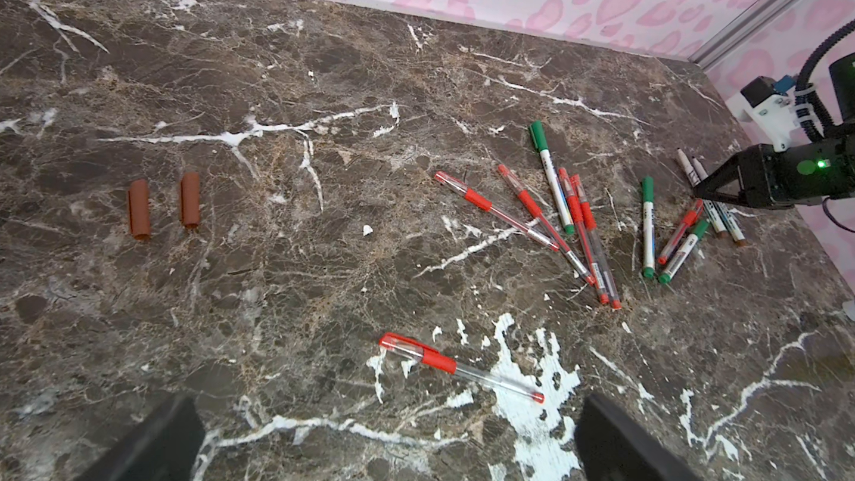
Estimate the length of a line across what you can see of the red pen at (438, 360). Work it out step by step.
True size ≈ 14.9 cm
Edges: (381, 337), (543, 402)
Apparent size = √((543 − 381)² + (402 − 337)²) = 175 px
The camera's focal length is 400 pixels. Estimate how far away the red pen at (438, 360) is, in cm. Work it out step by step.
Depth = focal length × true size / apparent size = 400 × 14.9 / 175 = 34.1 cm
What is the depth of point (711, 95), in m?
0.729
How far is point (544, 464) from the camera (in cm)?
32.0
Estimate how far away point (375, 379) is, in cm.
30.6
